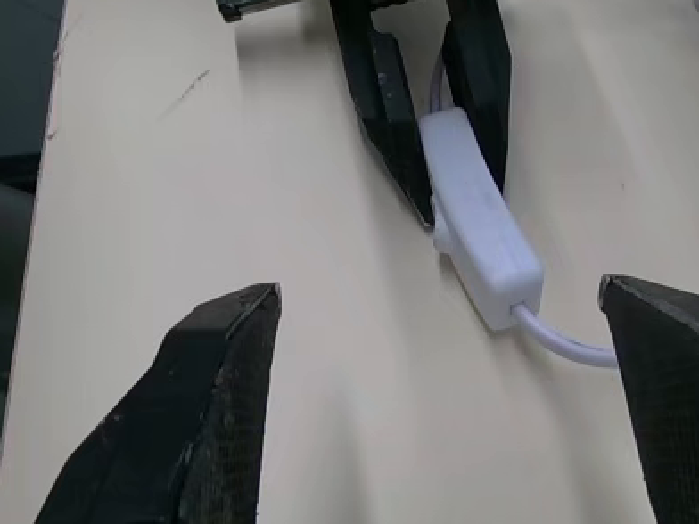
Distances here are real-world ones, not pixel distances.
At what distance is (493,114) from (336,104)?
0.194ft

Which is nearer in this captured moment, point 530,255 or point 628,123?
point 530,255

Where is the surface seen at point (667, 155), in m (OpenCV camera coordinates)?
(0.100, -0.033, 0.216)

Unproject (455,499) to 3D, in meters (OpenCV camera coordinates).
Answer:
(0.026, 0.059, 0.174)

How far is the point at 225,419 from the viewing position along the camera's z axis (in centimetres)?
7.4

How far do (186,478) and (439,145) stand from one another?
137mm

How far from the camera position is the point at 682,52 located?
0.768 feet

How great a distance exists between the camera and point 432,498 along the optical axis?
0.174 metres

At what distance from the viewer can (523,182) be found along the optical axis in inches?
8.35

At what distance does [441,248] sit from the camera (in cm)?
18.5

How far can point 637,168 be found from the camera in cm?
21.4

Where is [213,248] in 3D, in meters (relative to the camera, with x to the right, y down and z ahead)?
(-0.039, -0.004, 0.205)

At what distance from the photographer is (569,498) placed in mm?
173

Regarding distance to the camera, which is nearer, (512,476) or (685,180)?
(512,476)

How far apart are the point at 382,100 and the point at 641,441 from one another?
0.119 meters

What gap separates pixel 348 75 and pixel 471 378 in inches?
3.47

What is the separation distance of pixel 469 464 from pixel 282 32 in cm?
15.3

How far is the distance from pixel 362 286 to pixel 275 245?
2.8cm

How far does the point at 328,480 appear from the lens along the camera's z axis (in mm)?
177

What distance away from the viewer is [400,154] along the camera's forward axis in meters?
0.187

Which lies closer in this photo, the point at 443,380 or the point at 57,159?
the point at 443,380
